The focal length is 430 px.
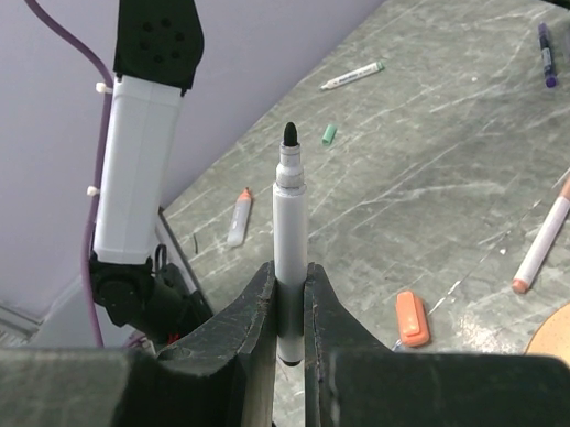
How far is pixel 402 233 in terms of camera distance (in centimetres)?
44.3

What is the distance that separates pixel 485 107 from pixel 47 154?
628 mm

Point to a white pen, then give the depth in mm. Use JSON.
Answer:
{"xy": [547, 233], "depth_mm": 346}

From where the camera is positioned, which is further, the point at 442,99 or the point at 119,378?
the point at 442,99

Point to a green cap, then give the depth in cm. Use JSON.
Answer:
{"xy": [329, 133], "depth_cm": 61.9}

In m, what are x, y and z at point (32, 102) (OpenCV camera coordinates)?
(-0.367, -0.161, 0.647)

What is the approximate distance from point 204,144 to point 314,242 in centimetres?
36.6

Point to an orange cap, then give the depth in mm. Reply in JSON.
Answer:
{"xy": [409, 318], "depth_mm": 361}

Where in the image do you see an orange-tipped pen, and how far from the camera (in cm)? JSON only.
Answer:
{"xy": [239, 216], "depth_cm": 60.9}

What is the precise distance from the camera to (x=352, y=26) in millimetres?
819

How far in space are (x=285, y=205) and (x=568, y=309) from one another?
10.75 inches

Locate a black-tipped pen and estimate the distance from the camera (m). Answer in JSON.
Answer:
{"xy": [288, 223], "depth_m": 0.114}

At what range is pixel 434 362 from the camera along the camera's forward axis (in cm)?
3.3

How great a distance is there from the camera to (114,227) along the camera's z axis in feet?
1.410

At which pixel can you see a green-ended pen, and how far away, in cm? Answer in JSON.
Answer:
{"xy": [350, 74], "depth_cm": 67.6}

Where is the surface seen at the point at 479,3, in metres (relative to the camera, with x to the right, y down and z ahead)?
(0.283, -0.306, 0.616)

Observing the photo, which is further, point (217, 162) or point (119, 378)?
point (217, 162)

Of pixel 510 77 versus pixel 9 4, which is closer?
pixel 510 77

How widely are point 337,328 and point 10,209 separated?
74.6 cm

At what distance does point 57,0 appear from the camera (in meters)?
0.612

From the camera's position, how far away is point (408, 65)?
2.033ft

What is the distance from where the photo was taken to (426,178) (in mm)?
469

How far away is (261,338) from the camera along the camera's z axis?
0.275ft
